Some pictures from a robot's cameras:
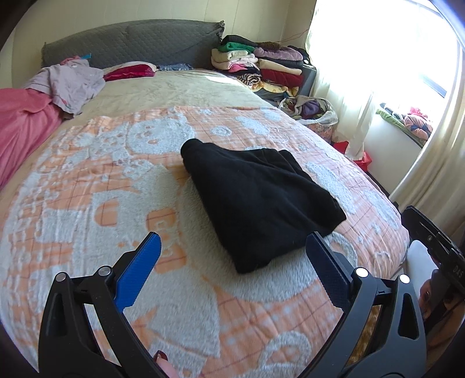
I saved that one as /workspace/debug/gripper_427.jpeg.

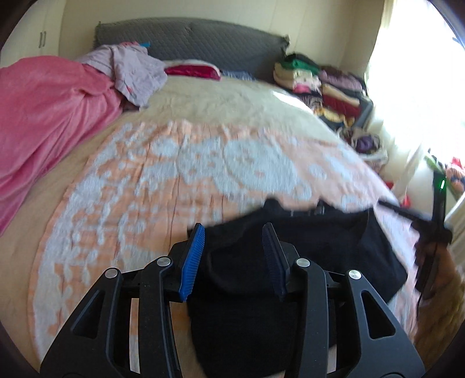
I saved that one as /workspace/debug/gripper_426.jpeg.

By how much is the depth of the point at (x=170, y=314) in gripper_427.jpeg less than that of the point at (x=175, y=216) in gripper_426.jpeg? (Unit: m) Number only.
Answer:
0.109
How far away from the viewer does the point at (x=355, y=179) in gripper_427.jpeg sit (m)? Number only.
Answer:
0.432
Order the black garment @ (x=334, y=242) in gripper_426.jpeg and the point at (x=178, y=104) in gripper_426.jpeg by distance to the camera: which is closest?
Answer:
black garment @ (x=334, y=242) in gripper_426.jpeg
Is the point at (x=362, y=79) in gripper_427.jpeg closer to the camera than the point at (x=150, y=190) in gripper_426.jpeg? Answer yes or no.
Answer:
no
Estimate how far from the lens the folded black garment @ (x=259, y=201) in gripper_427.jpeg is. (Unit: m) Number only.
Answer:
0.222
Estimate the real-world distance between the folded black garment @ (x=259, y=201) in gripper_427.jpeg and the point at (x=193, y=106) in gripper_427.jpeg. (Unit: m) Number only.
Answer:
0.545
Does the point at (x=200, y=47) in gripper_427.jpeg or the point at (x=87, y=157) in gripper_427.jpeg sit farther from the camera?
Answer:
point at (x=200, y=47) in gripper_427.jpeg
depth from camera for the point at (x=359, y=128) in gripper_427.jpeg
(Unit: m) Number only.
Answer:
1.189
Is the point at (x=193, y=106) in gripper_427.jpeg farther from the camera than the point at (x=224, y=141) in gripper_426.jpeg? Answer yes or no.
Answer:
yes
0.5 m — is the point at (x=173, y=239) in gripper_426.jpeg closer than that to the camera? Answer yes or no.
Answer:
yes
